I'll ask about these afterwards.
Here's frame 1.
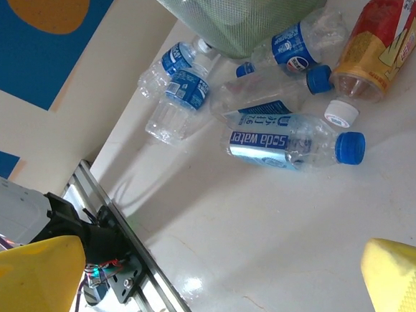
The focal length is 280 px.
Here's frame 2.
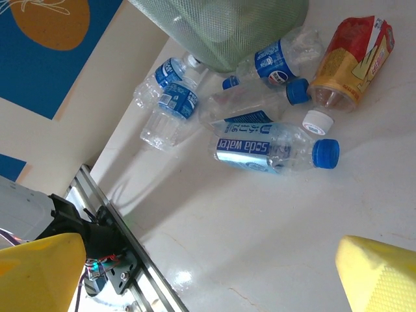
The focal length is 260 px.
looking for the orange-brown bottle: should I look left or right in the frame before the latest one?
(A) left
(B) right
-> B
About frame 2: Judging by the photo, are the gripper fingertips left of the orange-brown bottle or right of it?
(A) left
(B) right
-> A
